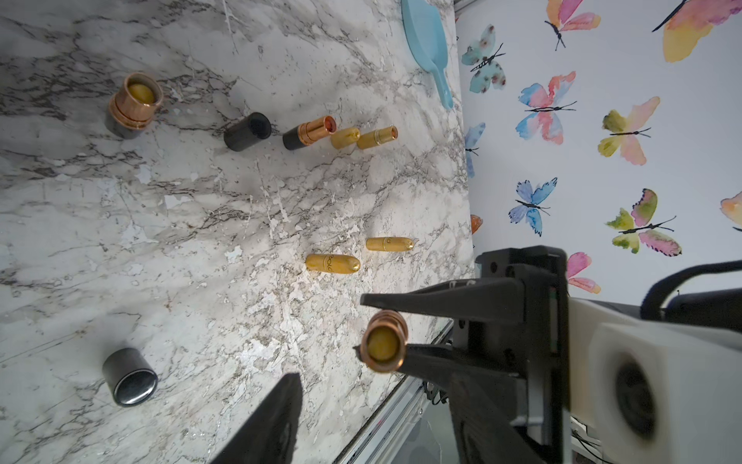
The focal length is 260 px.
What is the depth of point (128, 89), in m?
0.14
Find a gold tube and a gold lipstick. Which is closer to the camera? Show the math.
Gold tube: pixel (325, 263), depth ≈ 27.3 cm
Gold lipstick: pixel (382, 136), depth ≈ 33.7 cm
Comparison: 27.3 < 33.7
Closer: gold tube
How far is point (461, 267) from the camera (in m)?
0.67
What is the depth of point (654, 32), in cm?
50.7
